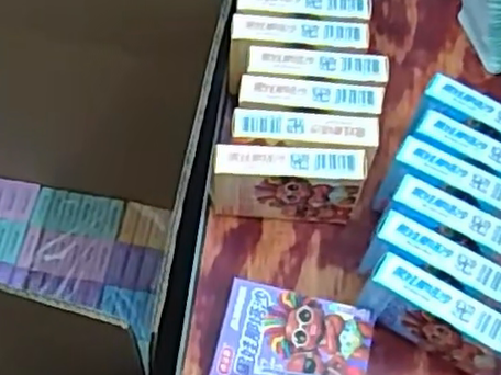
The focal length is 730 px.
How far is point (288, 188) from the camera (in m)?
0.46
